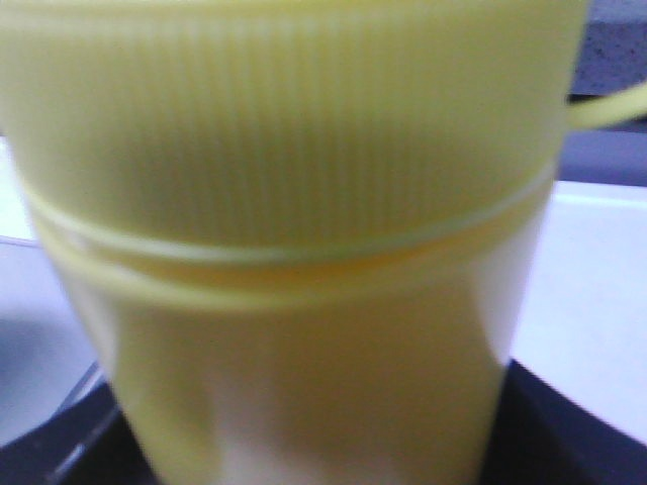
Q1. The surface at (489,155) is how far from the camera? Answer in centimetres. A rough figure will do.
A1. 10 centimetres.

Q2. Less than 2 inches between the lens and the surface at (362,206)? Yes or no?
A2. No.

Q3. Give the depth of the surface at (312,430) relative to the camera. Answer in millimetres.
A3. 68 millimetres.

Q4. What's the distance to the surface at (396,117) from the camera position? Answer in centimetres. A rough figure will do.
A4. 8 centimetres.

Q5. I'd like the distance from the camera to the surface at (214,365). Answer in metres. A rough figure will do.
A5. 0.07 metres.

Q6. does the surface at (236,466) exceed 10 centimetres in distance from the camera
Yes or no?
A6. No.

